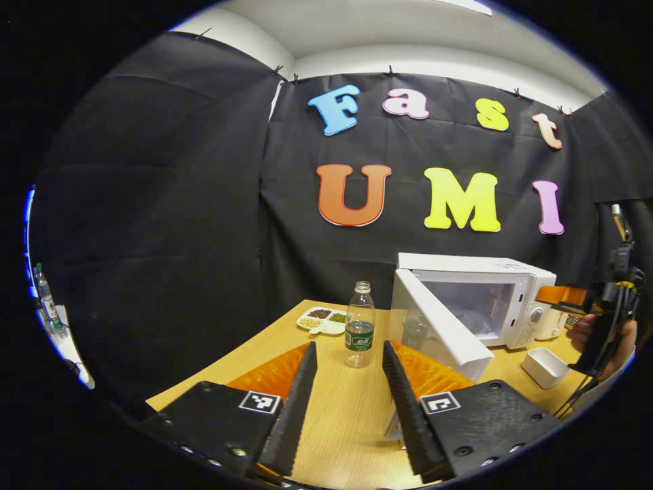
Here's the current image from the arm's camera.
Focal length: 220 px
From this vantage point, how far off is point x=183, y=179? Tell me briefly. In camera coordinates, point x=183, y=179 has a depth of 0.589 m.
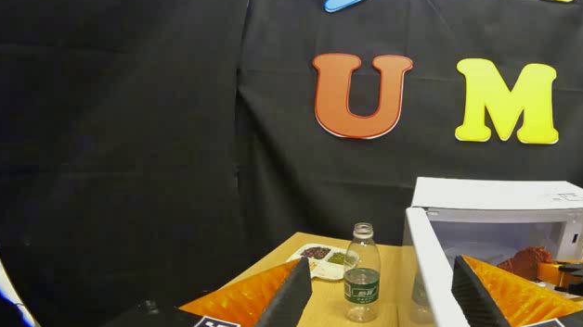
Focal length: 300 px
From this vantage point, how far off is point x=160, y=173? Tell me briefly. In camera coordinates, point x=160, y=173 has a depth of 0.754 m.
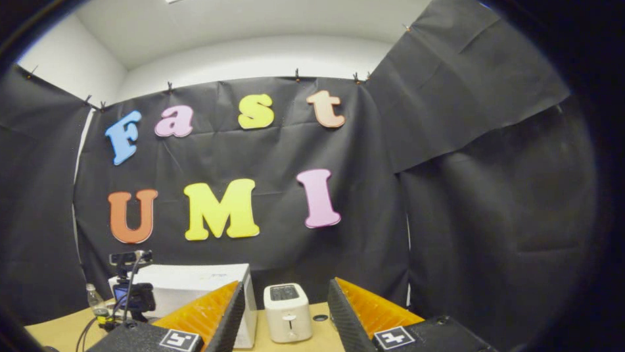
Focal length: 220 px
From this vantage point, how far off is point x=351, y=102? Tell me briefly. In camera coordinates, point x=351, y=102 has a depth of 1.248 m.
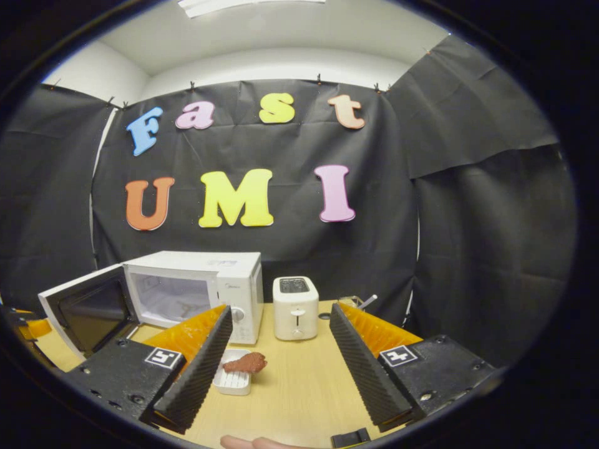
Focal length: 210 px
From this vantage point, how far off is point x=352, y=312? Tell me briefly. In camera coordinates, point x=352, y=312 has a depth of 0.131 m.
